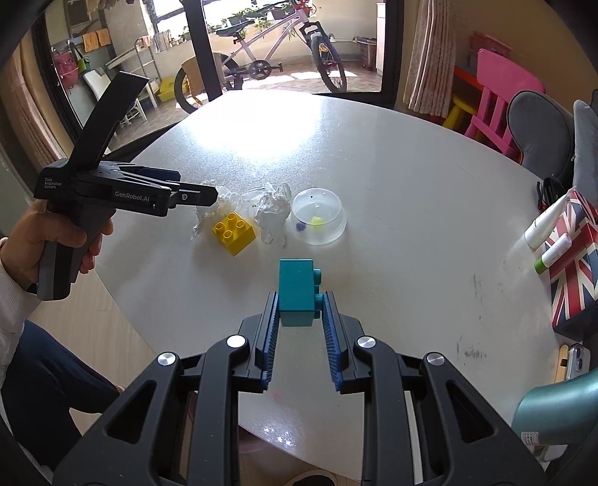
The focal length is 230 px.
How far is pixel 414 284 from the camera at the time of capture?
0.625ft

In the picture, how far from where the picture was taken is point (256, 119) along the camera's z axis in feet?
1.293

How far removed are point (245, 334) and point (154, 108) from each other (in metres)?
2.934

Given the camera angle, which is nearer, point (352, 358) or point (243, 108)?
point (352, 358)

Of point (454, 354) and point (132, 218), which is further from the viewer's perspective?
point (132, 218)

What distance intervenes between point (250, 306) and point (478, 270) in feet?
0.773

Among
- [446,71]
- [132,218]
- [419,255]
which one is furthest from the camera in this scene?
[446,71]

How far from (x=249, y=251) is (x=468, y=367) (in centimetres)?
23.9

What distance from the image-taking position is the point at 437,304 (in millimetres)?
177

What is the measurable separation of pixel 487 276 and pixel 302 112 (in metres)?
0.405

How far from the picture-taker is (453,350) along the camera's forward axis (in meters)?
0.151

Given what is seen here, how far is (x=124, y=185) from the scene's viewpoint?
4.73 inches

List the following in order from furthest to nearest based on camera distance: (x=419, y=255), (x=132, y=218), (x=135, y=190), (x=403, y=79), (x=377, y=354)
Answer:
(x=403, y=79)
(x=132, y=218)
(x=419, y=255)
(x=135, y=190)
(x=377, y=354)

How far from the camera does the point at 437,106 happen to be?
0.945m

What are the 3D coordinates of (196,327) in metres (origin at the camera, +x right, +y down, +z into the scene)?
(-0.094, 0.078, 0.186)

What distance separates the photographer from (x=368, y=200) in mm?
251

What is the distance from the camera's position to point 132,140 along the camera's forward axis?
1.516 metres

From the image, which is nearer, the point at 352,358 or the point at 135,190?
the point at 352,358

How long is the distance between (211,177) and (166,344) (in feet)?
0.746

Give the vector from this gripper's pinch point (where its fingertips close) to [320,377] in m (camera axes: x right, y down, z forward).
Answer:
(0.015, 0.068, 0.027)

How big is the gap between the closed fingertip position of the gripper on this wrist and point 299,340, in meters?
0.063

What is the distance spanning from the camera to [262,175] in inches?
11.49

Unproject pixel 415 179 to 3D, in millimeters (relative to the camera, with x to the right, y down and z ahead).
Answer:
(152, -82, 266)

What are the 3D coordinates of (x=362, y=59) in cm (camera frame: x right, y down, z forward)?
(68.8, -197.9, 183.4)

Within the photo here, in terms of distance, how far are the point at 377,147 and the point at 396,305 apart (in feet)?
0.773

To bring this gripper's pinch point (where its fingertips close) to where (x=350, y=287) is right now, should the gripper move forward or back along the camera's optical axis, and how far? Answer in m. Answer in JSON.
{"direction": "forward", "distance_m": 0.067}

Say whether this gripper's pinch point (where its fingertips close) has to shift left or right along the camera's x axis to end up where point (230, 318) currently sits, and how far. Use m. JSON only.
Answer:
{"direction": "left", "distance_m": 0.062}
